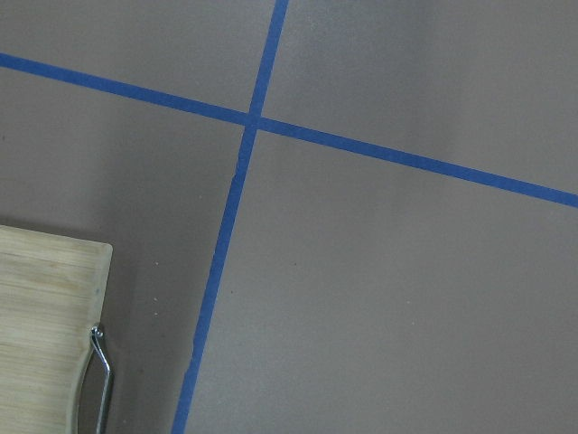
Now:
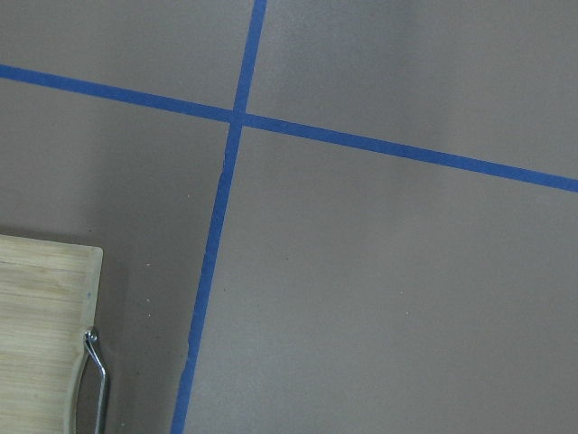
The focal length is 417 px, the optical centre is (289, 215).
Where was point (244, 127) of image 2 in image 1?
[258, 131]
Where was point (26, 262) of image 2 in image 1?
[36, 256]
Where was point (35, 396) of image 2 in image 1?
[39, 389]
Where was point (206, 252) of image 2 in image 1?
[215, 254]
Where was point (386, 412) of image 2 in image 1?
[386, 421]
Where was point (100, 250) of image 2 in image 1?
[110, 246]
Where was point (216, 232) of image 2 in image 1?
[226, 234]
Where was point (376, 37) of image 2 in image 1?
[393, 47]
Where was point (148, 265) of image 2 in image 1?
[157, 264]
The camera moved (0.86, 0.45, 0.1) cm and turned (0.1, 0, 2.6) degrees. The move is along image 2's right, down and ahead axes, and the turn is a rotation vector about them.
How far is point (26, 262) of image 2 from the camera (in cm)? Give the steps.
Same point in image 1: (36, 256)
Lens distortion: small
Corrected for the turn = (36, 256) rotated by (-0.1, 0, -2.6) degrees = (38, 268)
Parallax in x = 38 − 26 = 12 px
Pixels from centre = 38 − 289 = -251 px
Depth = (focal length × move right − pixels from centre × move ahead) / parallax = (417 × 0.86 − (-251) × 0.1) / 12 = (358.62 − (-25.1)) / 12 = 383.72 / 12 = 32.0 cm
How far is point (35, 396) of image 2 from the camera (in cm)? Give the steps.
Same point in image 1: (39, 389)
Lens distortion: small
Corrected for the turn = (39, 389) rotated by (-0.1, 0, -2.6) degrees = (47, 401)
Parallax in x = 47 − 35 = 12 px
Pixels from centre = 47 − 289 = -242 px
Depth = (focal length × move right − pixels from centre × move ahead) / parallax = (417 × 0.86 − (-242) × 0.1) / 12 = (358.62 − (-24.2)) / 12 = 382.82 / 12 = 31.9 cm
